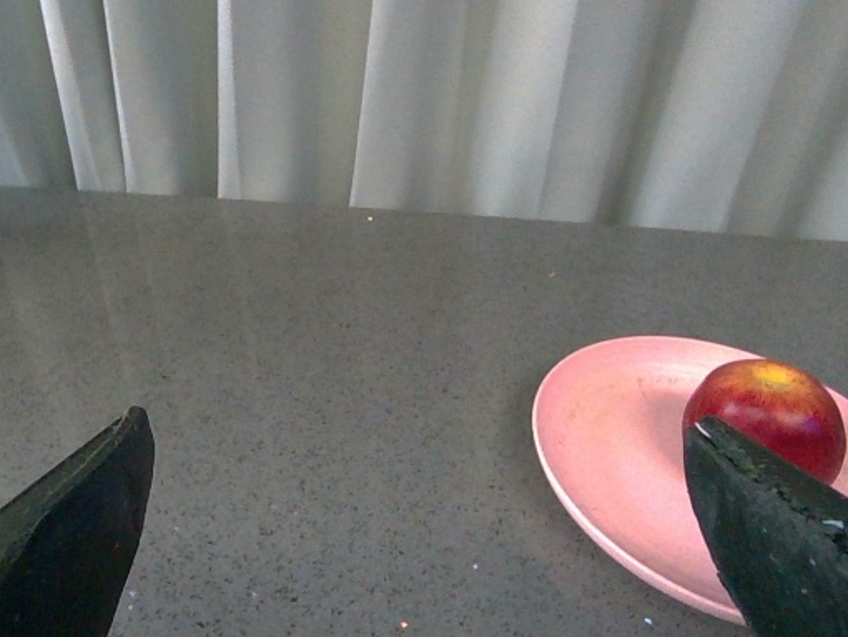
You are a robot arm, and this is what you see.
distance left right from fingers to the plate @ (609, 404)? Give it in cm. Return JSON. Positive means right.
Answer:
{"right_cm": 17}
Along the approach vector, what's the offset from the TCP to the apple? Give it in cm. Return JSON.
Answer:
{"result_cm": 20}
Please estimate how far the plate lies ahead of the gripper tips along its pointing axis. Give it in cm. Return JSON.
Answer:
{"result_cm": 28}
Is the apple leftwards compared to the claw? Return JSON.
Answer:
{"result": false}
